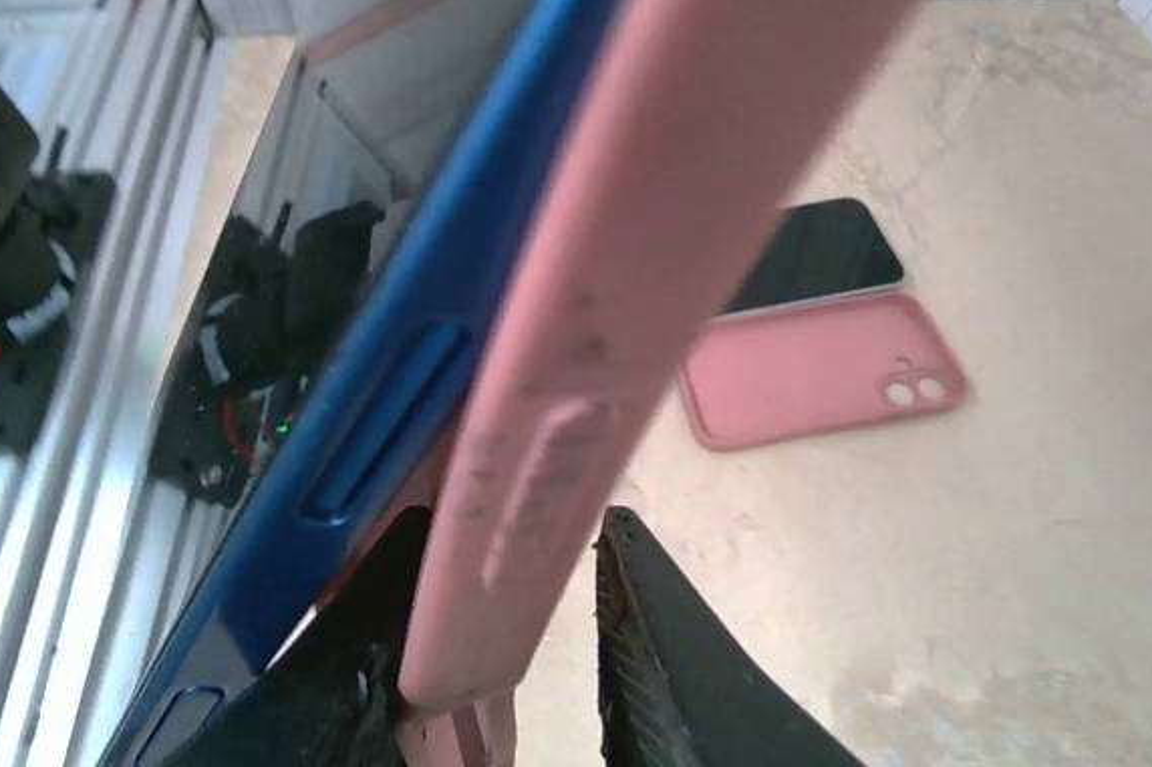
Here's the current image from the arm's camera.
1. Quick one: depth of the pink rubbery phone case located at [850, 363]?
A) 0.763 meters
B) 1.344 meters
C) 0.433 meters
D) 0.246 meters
C) 0.433 meters
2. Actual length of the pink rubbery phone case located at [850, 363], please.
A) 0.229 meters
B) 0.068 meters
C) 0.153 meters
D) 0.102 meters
C) 0.153 meters
